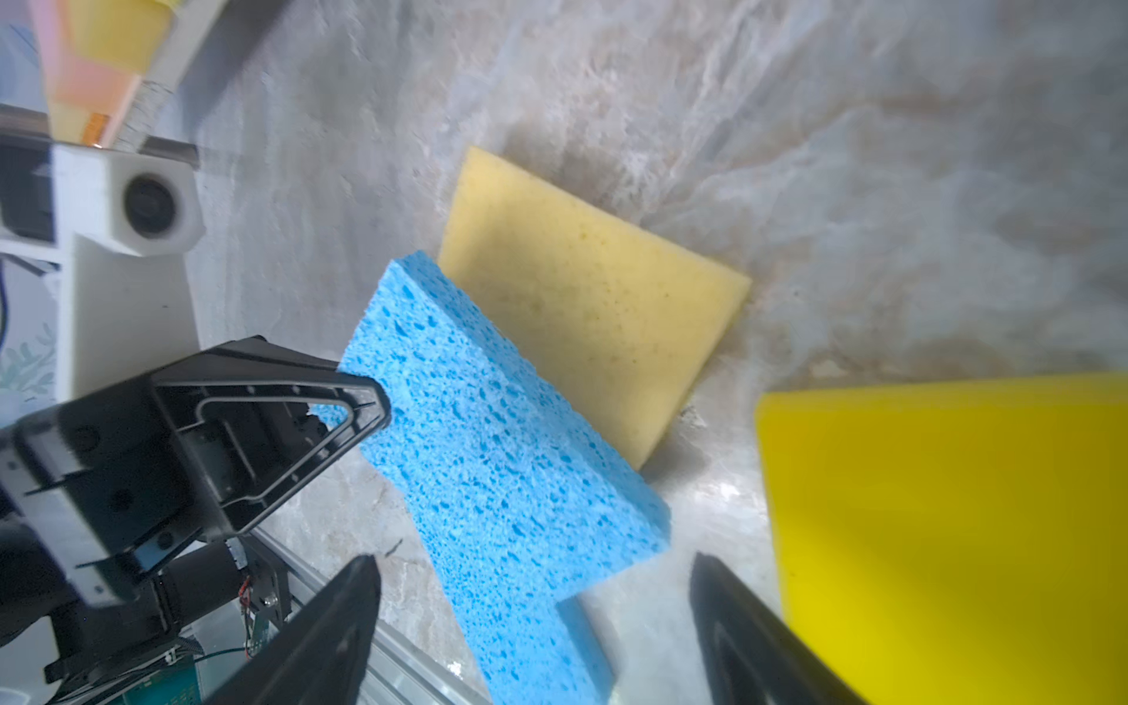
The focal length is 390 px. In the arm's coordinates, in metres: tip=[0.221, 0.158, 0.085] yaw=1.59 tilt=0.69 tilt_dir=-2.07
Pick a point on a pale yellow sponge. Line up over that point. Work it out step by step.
Pale yellow sponge: pixel (617, 309)
Where the gripper would land: (607, 499)
Gap right in the picture ≈ -0.006 m, ignoring height (the point only appears right of the landing spot because of the viewpoint)
Gap up in the picture ≈ 0.057 m
Picture right, in the arm's axes = (cos(yaw), sin(yaw)) = (cos(1.59), sin(1.59)) = (-0.019, 1.000)
Picture up, in the arm's axes = (-sin(yaw), cos(yaw)) = (-1.000, -0.019)
Move = gap right × picture right + gap up × picture up = -0.006 × (-0.019, 1.000) + 0.057 × (-1.000, -0.019) = (-0.057, -0.007) m
New position = tip + move = (0.221, 0.158) + (-0.057, -0.007) = (0.164, 0.151) m
Distance to move = √((-0.057)² + (-0.007)²) = 0.057 m
Lined up before the move (within 0.02 m)? 0.057 ≥ 0.02, so no
